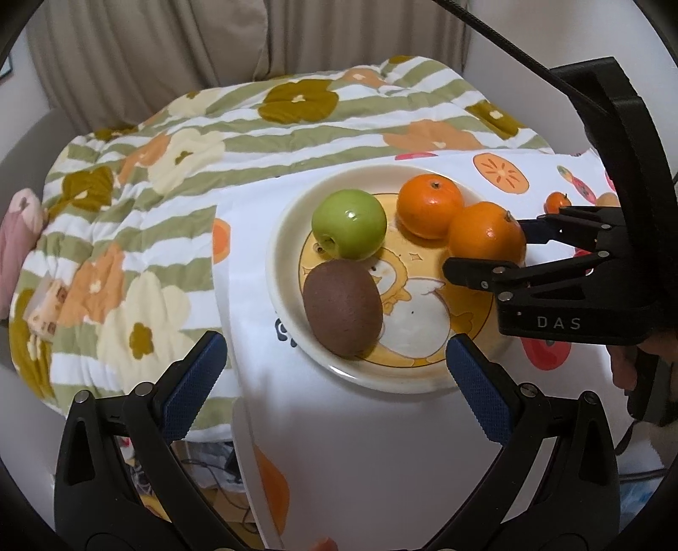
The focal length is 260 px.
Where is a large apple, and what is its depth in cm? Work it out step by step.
Location: (349, 222)
Opposite edges: (311, 220), (386, 227)
Span in pixels = √((386 - 311)² + (227 - 220)²) = 75 px
Physical span ≈ 5.4 cm
Depth = focal length × physical span / span in pixels = 260 × 5.4 / 75 = 18.7 cm
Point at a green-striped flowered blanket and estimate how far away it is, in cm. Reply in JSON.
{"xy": [132, 198], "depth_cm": 54.1}
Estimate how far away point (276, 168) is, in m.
0.587
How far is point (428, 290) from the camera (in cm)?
19.0
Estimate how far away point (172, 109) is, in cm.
81.9
